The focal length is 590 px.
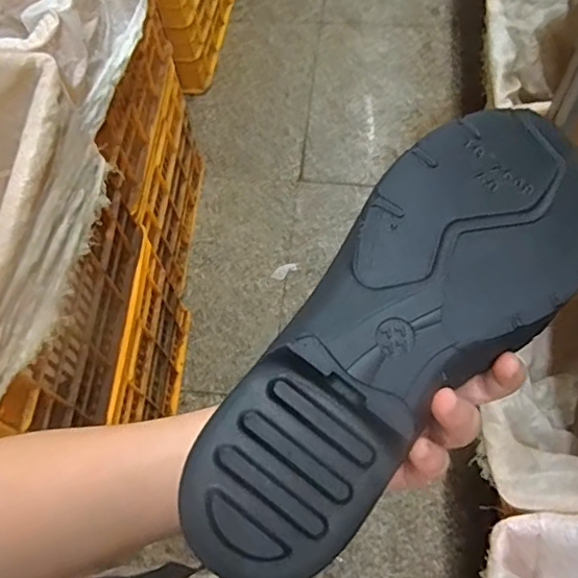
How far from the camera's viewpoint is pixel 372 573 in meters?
1.204

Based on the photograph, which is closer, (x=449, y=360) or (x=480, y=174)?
(x=449, y=360)

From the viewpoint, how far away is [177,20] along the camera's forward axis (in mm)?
1578

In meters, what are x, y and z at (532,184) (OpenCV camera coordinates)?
(0.120, -0.051, 0.289)

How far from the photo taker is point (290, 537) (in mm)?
242

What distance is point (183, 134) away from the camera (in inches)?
58.60

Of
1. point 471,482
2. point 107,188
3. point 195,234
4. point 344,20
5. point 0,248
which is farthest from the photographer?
point 344,20

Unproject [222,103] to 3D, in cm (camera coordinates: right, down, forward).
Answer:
(-20.0, -56.0, 180.4)

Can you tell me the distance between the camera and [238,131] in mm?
1768

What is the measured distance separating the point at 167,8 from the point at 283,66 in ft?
1.407

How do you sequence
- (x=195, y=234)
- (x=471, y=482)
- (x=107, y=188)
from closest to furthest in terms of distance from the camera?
(x=107, y=188) → (x=471, y=482) → (x=195, y=234)

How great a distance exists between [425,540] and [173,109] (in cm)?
112.1

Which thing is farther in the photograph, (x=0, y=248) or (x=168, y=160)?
(x=168, y=160)

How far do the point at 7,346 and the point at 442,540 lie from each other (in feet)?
3.165

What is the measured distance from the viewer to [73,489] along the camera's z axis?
0.307 metres

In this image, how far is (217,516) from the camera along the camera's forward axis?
23.7 centimetres

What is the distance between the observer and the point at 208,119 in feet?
5.838

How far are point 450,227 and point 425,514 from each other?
3.680ft

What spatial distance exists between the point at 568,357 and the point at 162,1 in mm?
1279

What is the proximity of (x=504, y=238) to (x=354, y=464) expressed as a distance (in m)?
0.126

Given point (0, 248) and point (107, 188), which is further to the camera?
point (107, 188)

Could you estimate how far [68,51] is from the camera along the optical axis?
2.715ft

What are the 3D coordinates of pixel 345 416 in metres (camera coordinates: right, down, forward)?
(0.025, 0.055, 0.254)
